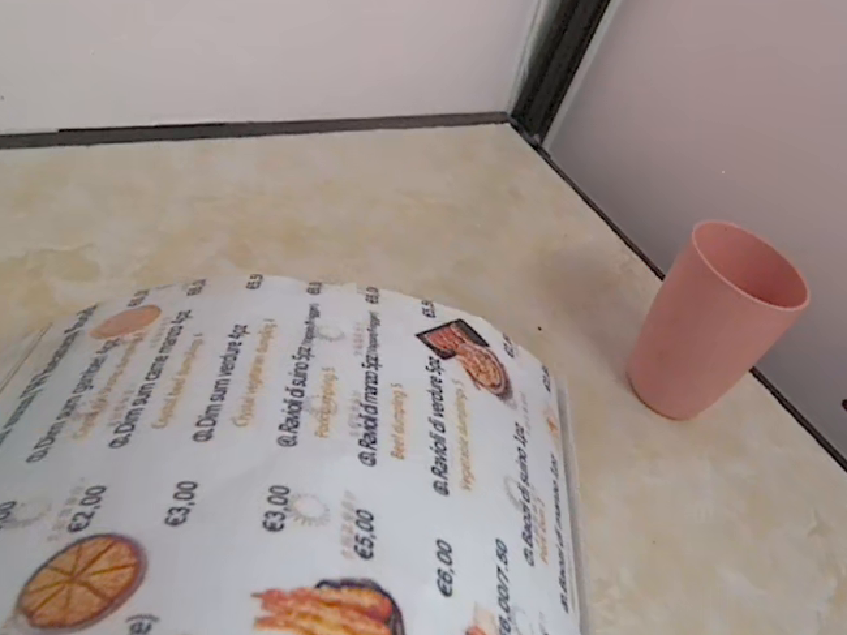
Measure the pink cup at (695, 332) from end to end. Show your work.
Real size: about 12.0 cm
Edge pixels: (640, 399), (768, 245)
Size in pixels = sqrt((768 - 640)^2 + (399 - 245)^2) = 200 px
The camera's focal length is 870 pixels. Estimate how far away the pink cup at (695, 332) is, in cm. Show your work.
Distance from the camera = focal length * real size / size in pixels = 870 * 12.0 / 200 = 52.2 cm
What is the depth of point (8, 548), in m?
0.116
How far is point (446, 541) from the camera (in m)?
0.124
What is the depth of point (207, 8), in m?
0.606
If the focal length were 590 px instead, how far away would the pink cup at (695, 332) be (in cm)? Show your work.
Distance from the camera = focal length * real size / size in pixels = 590 * 12.0 / 200 = 35.4 cm
